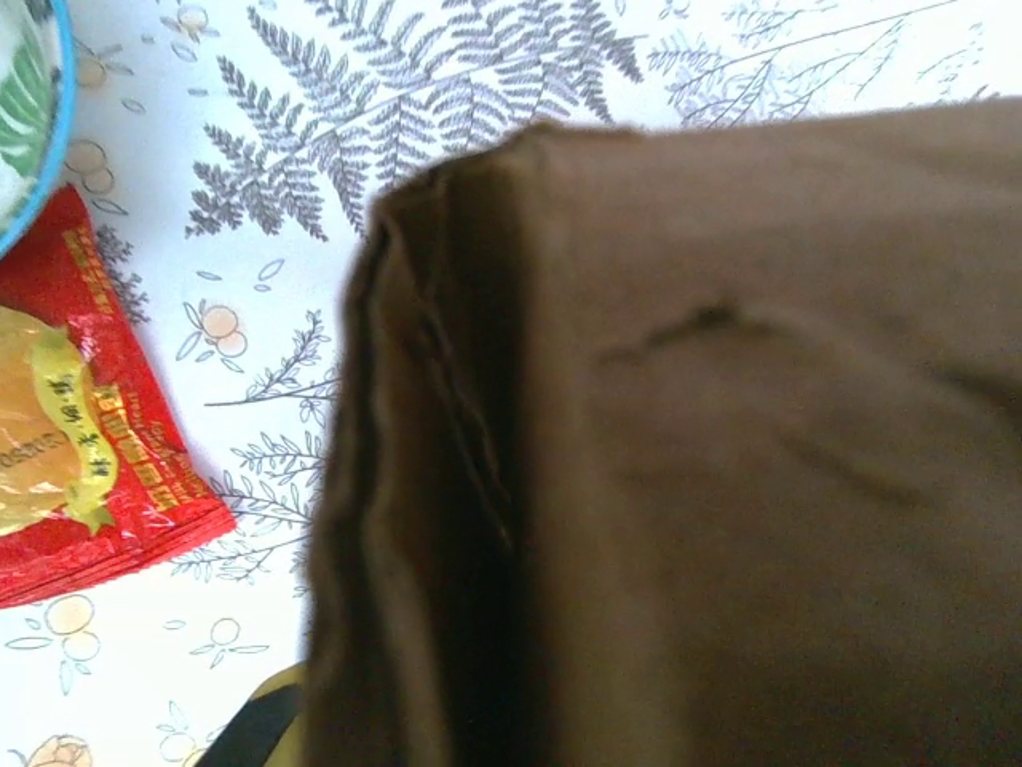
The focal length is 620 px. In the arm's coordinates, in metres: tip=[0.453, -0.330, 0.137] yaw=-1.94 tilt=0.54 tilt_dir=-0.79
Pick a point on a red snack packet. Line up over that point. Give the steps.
Red snack packet: pixel (80, 432)
Going straight down, the gripper lands at: (444, 503)
Gap right in the image: about -0.101 m
Gap up in the image: about 0.025 m
Image right, in the arm's axes = (cos(yaw), sin(yaw)) = (cos(-1.94), sin(-1.94)) = (-0.361, -0.933)
Image up, in the arm's axes = (-sin(yaw), cos(yaw)) = (0.933, -0.361)
Move = gap right * image right + gap up * image up = -0.101 * (-0.361, -0.933) + 0.025 * (0.933, -0.361) = (0.060, 0.085) m
Goal = tip + move = (0.453, -0.330) + (0.060, 0.085) = (0.513, -0.245) m
Distance to move = sqrt(0.060^2 + 0.085^2) = 0.104 m
Lined up to begin with (within 0.02 m)? 0.104 >= 0.02, so no
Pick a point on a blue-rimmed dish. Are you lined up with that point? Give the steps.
Blue-rimmed dish: pixel (24, 112)
Going straight down, the gripper lands at: (444, 503)
Gap right in the image: about -0.113 m
Gap up in the image: about 0.111 m
Image right, in the arm's axes = (cos(yaw), sin(yaw)) = (cos(-1.94), sin(-1.94)) = (-0.361, -0.933)
Image up, in the arm's axes = (-sin(yaw), cos(yaw)) = (0.933, -0.361)
Move = gap right * image right + gap up * image up = -0.113 * (-0.361, -0.933) + 0.111 * (0.933, -0.361) = (0.144, 0.065) m
Goal = tip + move = (0.453, -0.330) + (0.144, 0.065) = (0.597, -0.265) m
Distance to move = sqrt(0.144^2 + 0.065^2) = 0.158 m
Lined up (within 0.02 m)? 0.158 >= 0.02, so no
